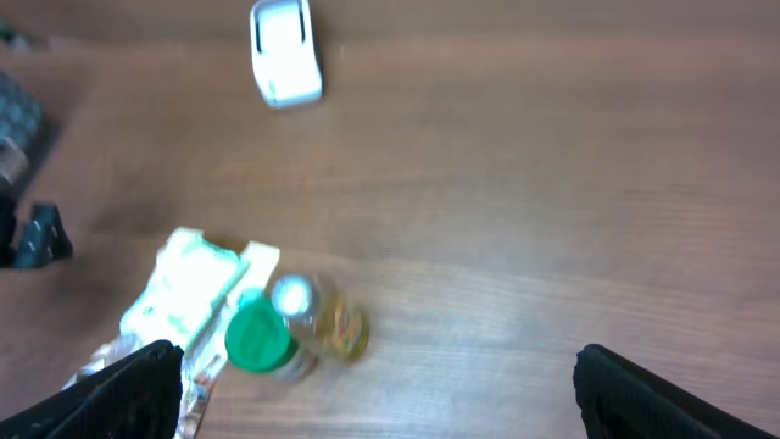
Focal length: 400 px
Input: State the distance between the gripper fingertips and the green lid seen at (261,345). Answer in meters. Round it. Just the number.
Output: 0.29
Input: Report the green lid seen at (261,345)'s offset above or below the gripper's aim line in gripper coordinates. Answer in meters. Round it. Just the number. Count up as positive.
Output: -0.18
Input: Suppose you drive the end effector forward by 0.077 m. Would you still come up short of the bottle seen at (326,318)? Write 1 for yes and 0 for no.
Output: 1
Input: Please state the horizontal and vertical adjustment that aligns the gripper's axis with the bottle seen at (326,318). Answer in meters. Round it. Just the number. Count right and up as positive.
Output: -0.05, -0.13
